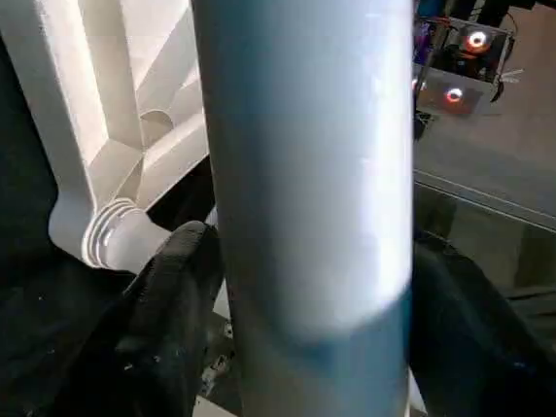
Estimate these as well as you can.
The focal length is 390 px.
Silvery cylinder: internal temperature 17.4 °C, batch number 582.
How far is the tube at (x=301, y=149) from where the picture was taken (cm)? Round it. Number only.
7
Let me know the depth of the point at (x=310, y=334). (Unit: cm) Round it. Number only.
8
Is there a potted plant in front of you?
No, there isn't.
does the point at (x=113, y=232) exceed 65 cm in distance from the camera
no
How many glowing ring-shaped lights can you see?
There are two glowing ring-shaped lights.
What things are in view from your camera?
I can see a shiny silvery cylinder, a white molded plastic part, black gripper fingers, and some equipment with glowing lights.
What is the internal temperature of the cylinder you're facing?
17.4 °C
